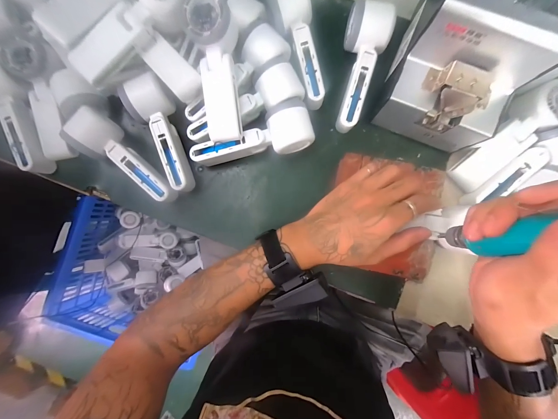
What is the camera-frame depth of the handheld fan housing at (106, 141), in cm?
33.2
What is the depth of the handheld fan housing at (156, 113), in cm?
34.3
